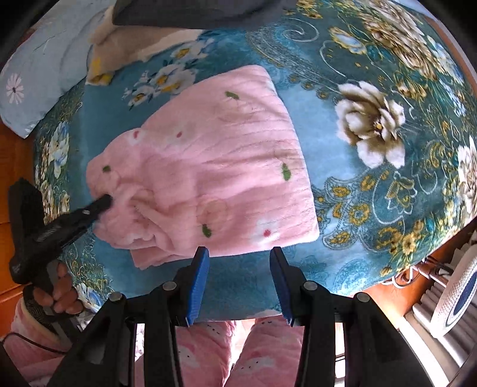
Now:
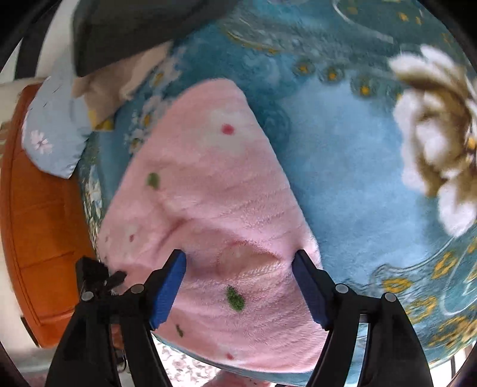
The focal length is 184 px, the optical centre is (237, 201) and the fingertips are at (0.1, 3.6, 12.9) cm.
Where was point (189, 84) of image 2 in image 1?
[217, 64]
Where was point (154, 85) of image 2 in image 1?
[177, 57]
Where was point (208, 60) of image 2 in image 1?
[233, 55]
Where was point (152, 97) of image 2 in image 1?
[173, 65]
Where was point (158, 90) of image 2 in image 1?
[181, 61]
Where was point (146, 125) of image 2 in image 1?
[159, 84]
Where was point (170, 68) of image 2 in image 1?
[198, 49]
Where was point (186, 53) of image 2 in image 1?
[214, 44]
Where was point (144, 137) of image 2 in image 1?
[155, 92]
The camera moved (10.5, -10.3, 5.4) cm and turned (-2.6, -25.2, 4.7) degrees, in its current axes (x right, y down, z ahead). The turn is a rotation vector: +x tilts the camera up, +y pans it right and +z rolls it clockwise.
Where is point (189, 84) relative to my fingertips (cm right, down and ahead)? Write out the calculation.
Match in image 1: (217, 64)
Lens distortion: large, but it mostly cancels out here
Without the rotation = (217, 64) rotated by (2.6, 25.2, -4.7) degrees = (288, 44)
Disparity in x = 288 - 189 = 99 px
Pixels from centre = 288 - 237 = 51 px
Depth = (focal length · move right - pixels from centre · move ahead) / disparity = (184 · 10.5 - 51 · 5.4) / 99 = (1932 - 275.4) / 99 = 1656.6 / 99 = 16.7 cm
Right of the camera ≈ -5.4 cm
Down from the camera ≈ -13.0 cm
Offset = (right, down, depth) - fingertips = (-5.4, -13.0, 16.7) - (0.1, 3.6, 12.9) = (-5.5, -16.6, 3.8) cm
Between the fingers? no
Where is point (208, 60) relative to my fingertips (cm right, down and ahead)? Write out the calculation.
Match in image 1: (233, 55)
Lens distortion: large, but it mostly cancels out here
Without the rotation = (233, 55) rotated by (2.6, 25.2, -4.7) degrees = (306, 26)
Disparity in x = 306 - 208 = 98 px
Pixels from centre = 306 - 237 = 69 px
Depth = (focal length · move right - pixels from centre · move ahead) / disparity = (184 · 10.5 - 69 · 5.4) / 98 = (1932 - 372.6) / 98 = 1559.4 / 98 = 15.9 cm
Right of the camera ≈ -3.3 cm
Down from the camera ≈ -15.9 cm
Offset = (right, down, depth) - fingertips = (-3.3, -15.9, 15.9) - (0.1, 3.6, 12.9) = (-3.4, -19.5, 3.0) cm
Between the fingers? no
